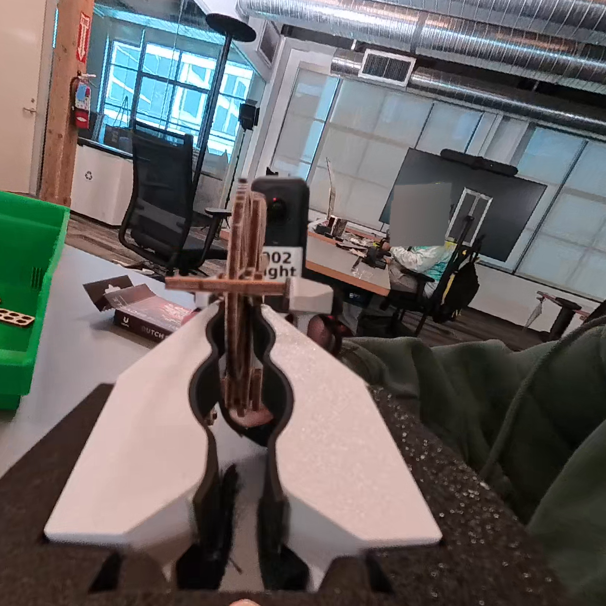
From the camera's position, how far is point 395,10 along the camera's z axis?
4898 millimetres

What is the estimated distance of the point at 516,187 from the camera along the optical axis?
5497 millimetres

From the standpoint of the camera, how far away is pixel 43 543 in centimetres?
5.3

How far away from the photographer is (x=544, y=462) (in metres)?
0.341

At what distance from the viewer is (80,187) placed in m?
4.216

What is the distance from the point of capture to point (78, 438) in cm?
7.2

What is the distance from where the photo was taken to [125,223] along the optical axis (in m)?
2.239

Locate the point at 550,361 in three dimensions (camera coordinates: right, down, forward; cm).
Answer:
(20.1, 5.3, 37.2)

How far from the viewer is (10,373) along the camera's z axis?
0.713ft

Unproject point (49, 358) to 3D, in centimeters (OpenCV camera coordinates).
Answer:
(-22.8, 4.9, 32.3)

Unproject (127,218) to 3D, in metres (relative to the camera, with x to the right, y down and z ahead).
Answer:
(-1.028, -0.474, 2.236)

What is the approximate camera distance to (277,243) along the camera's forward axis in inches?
12.18
